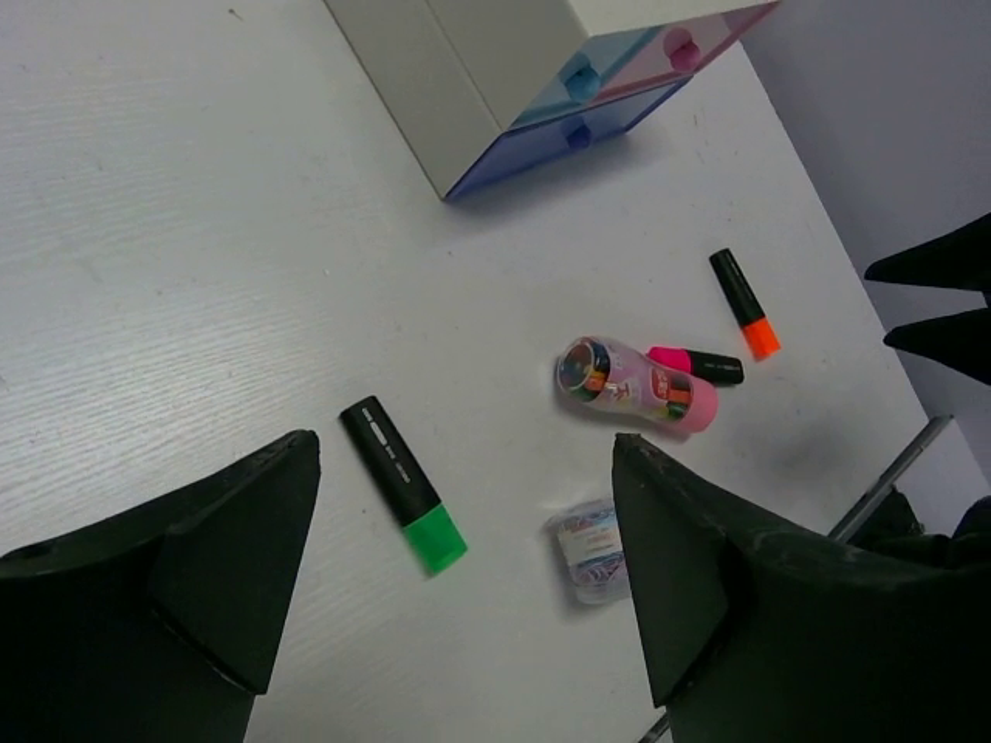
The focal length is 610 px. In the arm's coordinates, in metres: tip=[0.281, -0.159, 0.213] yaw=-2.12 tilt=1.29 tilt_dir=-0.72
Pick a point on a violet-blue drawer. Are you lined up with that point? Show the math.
Violet-blue drawer: at (511, 150)
Going straight down, the gripper lands at: (276, 529)
Error right in the picture ≈ 0.105 m
Error up in the picture ≈ 0.242 m
Picture right, in the arm's axes = (cos(yaw), sin(yaw)) = (cos(-2.12), sin(-2.12)) = (-0.522, -0.853)
Picture up, in the arm's axes = (-sin(yaw), cos(yaw)) = (0.853, -0.522)
Move = error right * picture right + error up * picture up = 0.105 * (-0.522, -0.853) + 0.242 * (0.853, -0.522) = (0.152, -0.216) m
Goal = tip + move = (0.281, -0.159) + (0.152, -0.216) = (0.433, -0.375) m
Distance to move = sqrt(0.152^2 + (-0.216)^2) = 0.264 m
Lined up (within 0.02 m)? 0.264 >= 0.02, so no
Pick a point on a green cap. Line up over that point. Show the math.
Green cap: at (435, 540)
Going straight down, the gripper lands at: (276, 529)
Error right in the picture ≈ 0.084 m
Error up in the picture ≈ -0.003 m
Picture right, in the arm's axes = (cos(yaw), sin(yaw)) = (cos(-2.12), sin(-2.12)) = (-0.522, -0.853)
Picture up, in the arm's axes = (-sin(yaw), cos(yaw)) = (0.853, -0.522)
Move = error right * picture right + error up * picture up = 0.084 * (-0.522, -0.853) + (-0.003) * (0.853, -0.522) = (-0.046, -0.070) m
Goal = tip + move = (0.281, -0.159) + (-0.046, -0.070) = (0.235, -0.229) m
Distance to move = sqrt((-0.046)^2 + (-0.070)^2) = 0.084 m
Lined up to begin with (within 0.02 m)? 0.084 >= 0.02, so no
